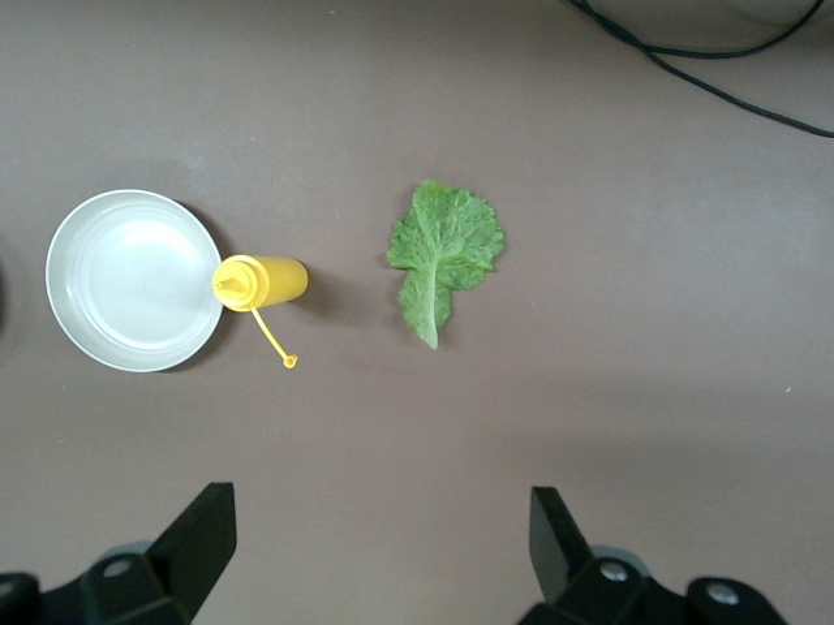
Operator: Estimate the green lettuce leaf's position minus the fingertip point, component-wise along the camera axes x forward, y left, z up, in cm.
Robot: (37.0, -3.9, 13.8)
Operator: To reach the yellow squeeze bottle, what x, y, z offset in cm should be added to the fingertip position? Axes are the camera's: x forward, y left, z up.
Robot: (25.0, 12.9, 8.5)
